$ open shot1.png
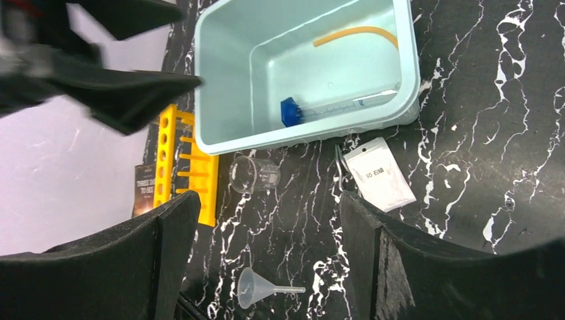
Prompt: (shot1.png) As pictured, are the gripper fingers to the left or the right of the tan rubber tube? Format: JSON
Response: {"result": "left"}

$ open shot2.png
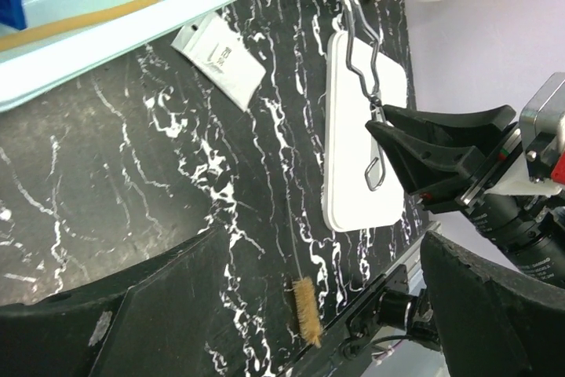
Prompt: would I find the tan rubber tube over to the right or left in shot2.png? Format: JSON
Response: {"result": "left"}

